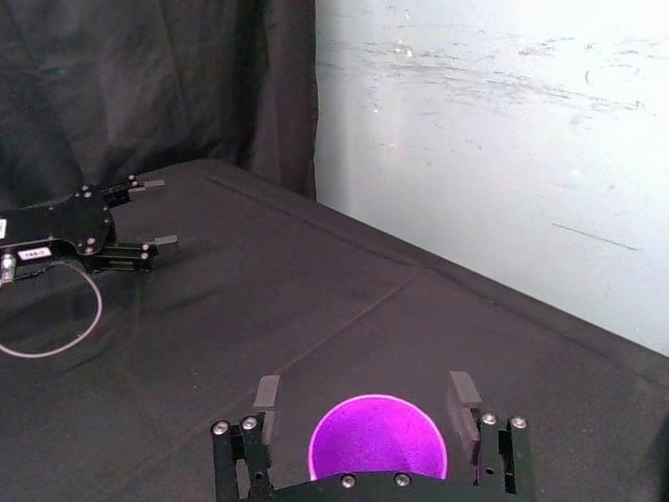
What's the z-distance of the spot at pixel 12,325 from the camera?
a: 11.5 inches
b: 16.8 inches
b: 16.8 inches

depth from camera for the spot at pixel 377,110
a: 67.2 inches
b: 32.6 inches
b: 32.6 inches

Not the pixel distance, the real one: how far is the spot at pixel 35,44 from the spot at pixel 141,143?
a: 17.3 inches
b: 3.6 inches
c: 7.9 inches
c: 7.9 inches

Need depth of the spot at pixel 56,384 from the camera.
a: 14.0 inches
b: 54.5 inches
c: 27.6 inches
a: 14.0 inches

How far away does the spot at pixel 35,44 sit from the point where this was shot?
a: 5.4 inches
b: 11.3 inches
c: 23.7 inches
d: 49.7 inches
c: 23.7 inches

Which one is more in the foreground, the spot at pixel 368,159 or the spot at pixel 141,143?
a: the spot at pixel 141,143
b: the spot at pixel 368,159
a: the spot at pixel 141,143

